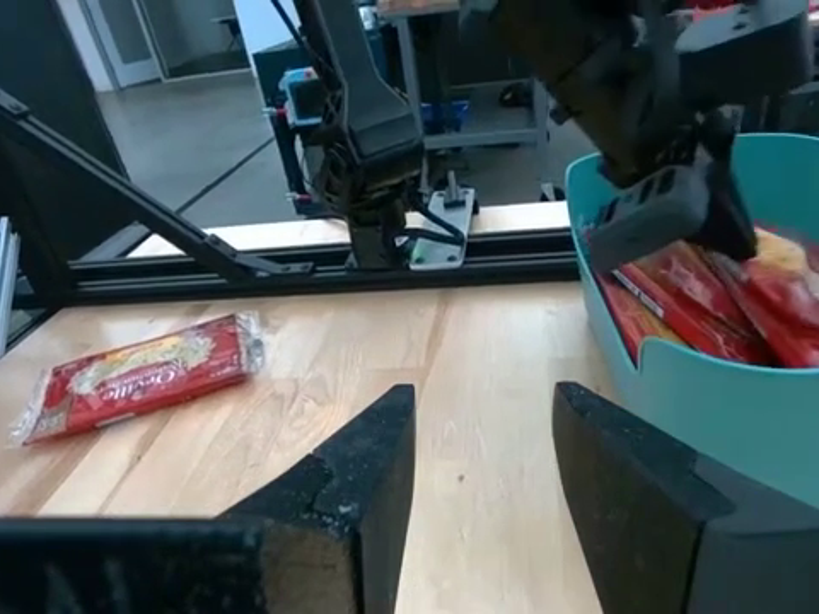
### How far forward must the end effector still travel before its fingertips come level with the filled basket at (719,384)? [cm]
10.0 cm.

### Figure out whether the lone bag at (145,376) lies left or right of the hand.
Left.

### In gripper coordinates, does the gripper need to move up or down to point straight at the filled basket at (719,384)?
Down.

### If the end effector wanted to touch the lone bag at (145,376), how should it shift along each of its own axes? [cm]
23.8 cm left; 14.8 cm down; 29.5 cm forward.

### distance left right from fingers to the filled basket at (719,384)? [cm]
10.5 cm right.

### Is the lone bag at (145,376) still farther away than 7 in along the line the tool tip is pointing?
Yep.

